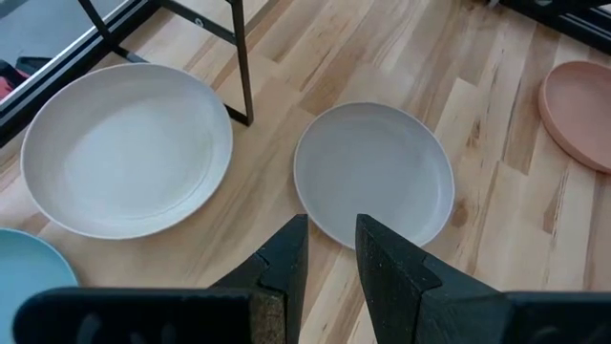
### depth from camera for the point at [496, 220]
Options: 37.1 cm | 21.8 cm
37.1 cm

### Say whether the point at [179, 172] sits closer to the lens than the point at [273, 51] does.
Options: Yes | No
Yes

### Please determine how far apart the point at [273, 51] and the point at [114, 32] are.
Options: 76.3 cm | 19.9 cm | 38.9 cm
19.9 cm

